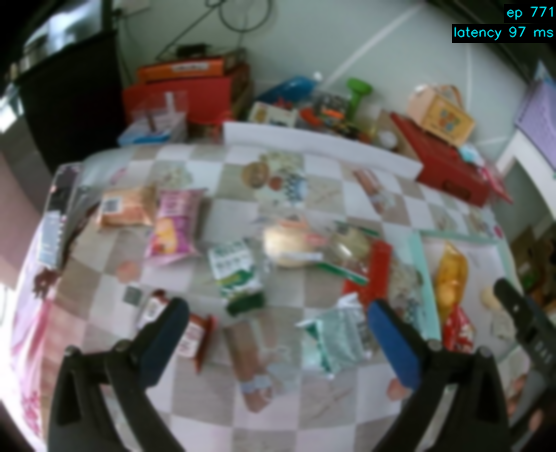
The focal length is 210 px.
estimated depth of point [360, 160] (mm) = 363
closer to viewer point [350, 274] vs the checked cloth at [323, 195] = point [350, 274]
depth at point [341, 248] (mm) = 231
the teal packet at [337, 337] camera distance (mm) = 172
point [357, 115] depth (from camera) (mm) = 546
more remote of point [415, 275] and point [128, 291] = point [415, 275]
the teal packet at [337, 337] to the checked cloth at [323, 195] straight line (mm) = 199
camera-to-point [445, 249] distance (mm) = 240
